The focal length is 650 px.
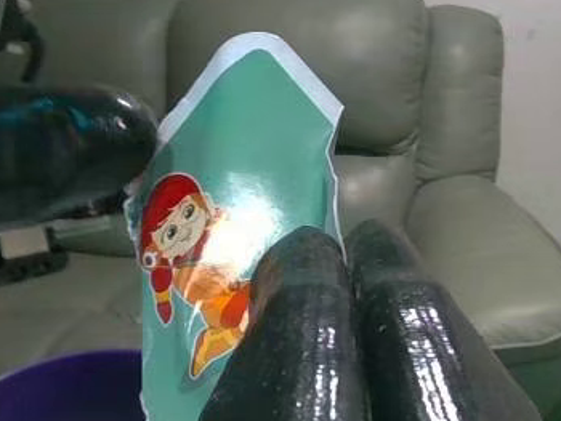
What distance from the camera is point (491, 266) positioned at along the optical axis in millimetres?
919

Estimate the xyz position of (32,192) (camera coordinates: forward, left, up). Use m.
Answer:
(0.136, 0.052, 0.004)

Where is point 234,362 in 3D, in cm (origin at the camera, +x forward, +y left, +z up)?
(6.7, 0.5, -1.6)

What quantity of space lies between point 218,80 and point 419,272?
79mm

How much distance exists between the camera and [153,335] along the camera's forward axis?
0.134 meters

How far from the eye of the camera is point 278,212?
0.437 ft

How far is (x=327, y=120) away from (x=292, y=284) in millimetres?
71

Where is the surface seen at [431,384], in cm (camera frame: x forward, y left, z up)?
(6.1, -1.4, -1.7)

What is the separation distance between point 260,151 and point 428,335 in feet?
0.258

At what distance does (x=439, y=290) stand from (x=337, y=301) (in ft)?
0.040

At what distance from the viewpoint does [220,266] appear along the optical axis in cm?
13.1

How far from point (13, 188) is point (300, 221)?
0.061 m

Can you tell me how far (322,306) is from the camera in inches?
2.75

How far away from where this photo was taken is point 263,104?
141 millimetres

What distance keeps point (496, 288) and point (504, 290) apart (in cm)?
1.1

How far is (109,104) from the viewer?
130 millimetres

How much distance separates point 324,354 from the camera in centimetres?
6.3

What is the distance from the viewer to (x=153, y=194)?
14.5cm
